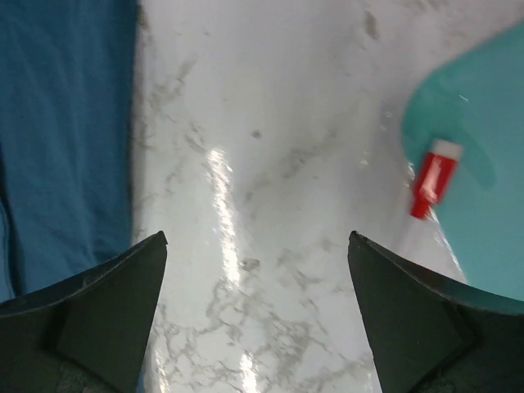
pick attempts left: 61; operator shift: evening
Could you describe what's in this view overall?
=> A pale, mottled, shiny surface fills the middle of the view, with streaks of reflected light on it. Dark blue material lies along the left side, and a teal rounded shape is on the right with a small red and white object at its edge. Two dark gripper fingers reach in from the lower corners.
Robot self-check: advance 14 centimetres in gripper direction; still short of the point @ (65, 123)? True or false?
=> false
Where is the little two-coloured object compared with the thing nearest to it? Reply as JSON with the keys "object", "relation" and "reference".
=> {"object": "small red and white object", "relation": "at the edge of", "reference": "teal rounded shape"}
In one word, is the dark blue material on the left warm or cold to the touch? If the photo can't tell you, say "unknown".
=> Unknown
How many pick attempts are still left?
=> There are 61 pick attempts left.
